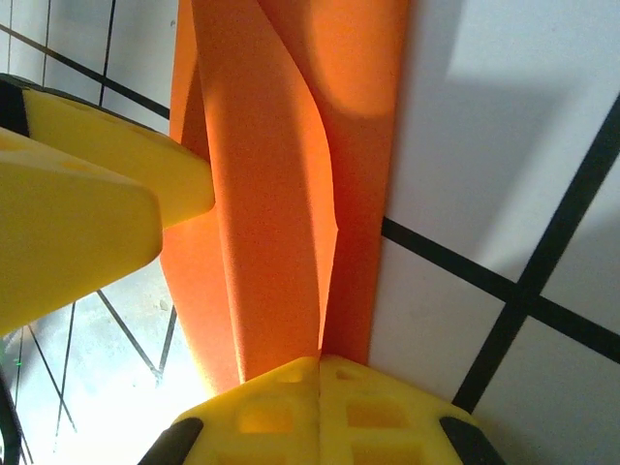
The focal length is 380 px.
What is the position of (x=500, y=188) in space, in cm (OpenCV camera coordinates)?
(3.4, -0.9, 6.8)

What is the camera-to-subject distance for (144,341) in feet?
0.54

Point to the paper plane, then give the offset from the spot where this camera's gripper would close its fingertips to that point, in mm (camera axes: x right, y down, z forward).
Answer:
(271, 194), offset (-12, -45, 7)

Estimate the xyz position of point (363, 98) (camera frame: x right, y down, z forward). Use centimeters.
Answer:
(1.2, -3.0, 8.3)

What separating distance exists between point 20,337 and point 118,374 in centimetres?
20.0

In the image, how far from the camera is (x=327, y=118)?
3.50 inches

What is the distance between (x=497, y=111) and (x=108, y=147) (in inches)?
4.10

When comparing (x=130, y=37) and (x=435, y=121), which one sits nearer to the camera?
(x=435, y=121)

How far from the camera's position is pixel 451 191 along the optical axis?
0.243ft

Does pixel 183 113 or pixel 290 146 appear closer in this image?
pixel 290 146

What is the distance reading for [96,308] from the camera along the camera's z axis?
20.0cm

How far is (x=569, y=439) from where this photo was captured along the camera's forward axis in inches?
2.46

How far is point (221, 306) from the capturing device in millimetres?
125

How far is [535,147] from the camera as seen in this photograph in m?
0.06

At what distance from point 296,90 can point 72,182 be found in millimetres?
55

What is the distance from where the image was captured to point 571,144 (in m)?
0.06

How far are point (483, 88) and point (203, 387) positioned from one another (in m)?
0.12

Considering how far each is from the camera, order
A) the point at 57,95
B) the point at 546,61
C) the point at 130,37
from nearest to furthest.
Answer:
the point at 546,61 → the point at 57,95 → the point at 130,37
